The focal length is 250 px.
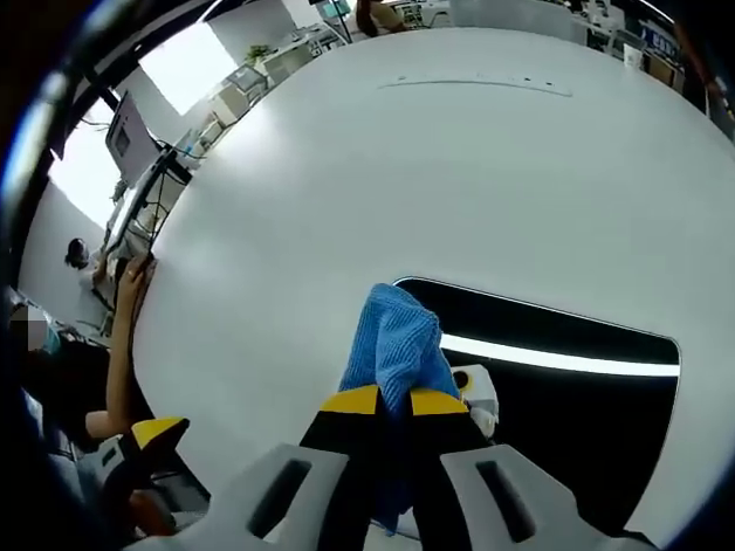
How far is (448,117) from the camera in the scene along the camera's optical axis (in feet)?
0.726

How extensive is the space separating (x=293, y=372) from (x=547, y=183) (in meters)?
0.250

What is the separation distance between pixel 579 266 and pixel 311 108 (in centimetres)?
43.2

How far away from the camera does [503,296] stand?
0.436 ft

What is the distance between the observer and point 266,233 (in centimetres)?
23.1

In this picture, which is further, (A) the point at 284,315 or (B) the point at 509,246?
(A) the point at 284,315

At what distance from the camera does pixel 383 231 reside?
18.4 centimetres

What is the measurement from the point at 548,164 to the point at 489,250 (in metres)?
0.115

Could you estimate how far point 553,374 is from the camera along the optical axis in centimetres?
10.3

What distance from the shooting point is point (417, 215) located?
0.180 meters

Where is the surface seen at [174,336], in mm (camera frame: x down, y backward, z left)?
(75, -232, 243)

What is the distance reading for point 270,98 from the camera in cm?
52.9

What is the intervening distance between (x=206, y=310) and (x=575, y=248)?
33.8cm

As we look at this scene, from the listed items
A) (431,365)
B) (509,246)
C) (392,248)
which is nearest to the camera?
(431,365)

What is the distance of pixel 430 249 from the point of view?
0.541ft

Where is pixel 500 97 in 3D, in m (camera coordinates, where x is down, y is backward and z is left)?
(-0.226, -0.216, -0.164)

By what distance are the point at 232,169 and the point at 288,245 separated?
0.900ft

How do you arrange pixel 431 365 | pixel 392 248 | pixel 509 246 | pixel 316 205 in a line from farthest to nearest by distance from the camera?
pixel 316 205 → pixel 392 248 → pixel 509 246 → pixel 431 365

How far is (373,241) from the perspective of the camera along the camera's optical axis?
183 mm

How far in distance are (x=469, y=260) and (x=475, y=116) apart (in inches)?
7.22

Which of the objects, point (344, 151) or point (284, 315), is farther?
point (344, 151)

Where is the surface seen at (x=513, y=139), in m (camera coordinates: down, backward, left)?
(-0.133, -0.182, -0.140)

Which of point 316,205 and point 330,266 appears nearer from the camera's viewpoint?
point 330,266
